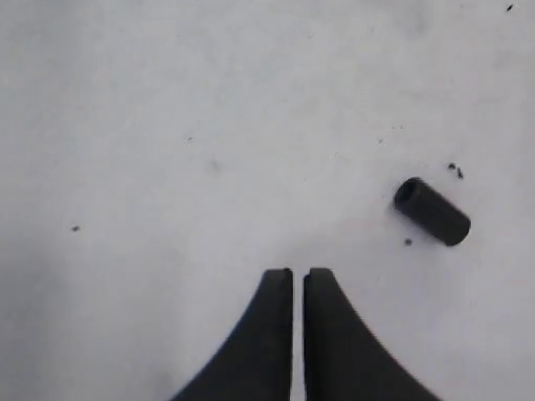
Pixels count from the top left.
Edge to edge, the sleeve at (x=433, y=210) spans 1.9 centimeters.
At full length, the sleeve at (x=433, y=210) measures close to 4.1 centimeters.
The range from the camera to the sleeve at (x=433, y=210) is 25.0 centimeters.
